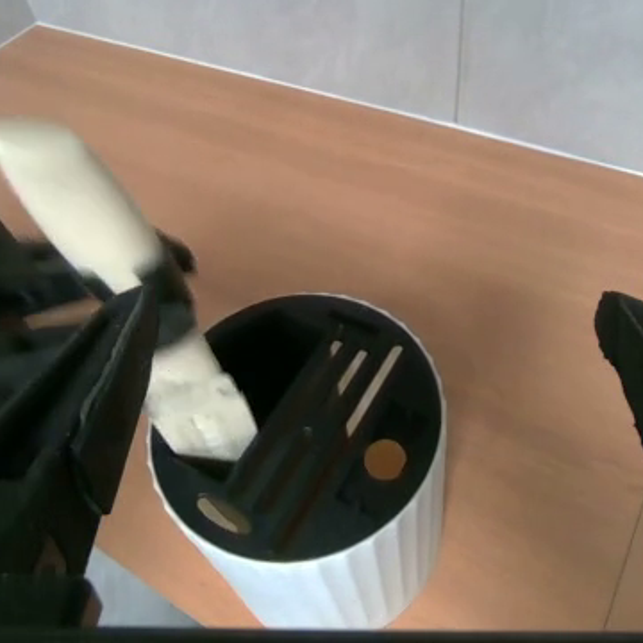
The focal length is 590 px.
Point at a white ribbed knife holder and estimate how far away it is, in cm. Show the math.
Position in the image: (304, 534)
Edges: (150, 461), (443, 461)
Apparent span = 443 - 150 = 293 px
Physical span ≈ 13.7 cm
Depth = focal length · physical span / apparent span = 590 · 13.7 / 293 = 27.6 cm
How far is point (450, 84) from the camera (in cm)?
69.5
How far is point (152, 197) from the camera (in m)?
0.731
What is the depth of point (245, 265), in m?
0.642
